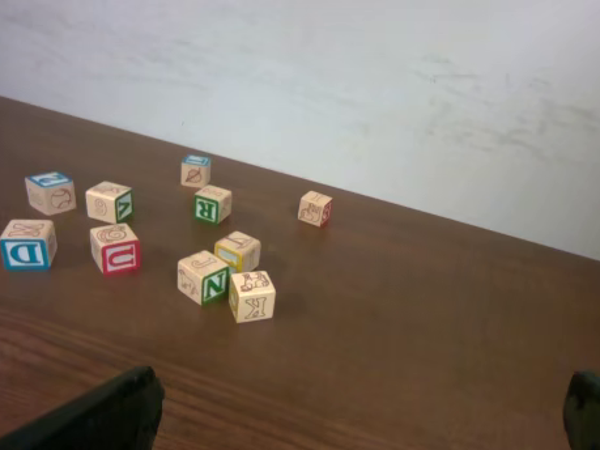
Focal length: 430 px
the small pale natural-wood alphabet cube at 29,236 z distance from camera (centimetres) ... 33.6
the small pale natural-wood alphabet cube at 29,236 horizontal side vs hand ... left
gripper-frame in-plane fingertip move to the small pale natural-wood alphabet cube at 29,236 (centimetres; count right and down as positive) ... (-26.7, 6.9)
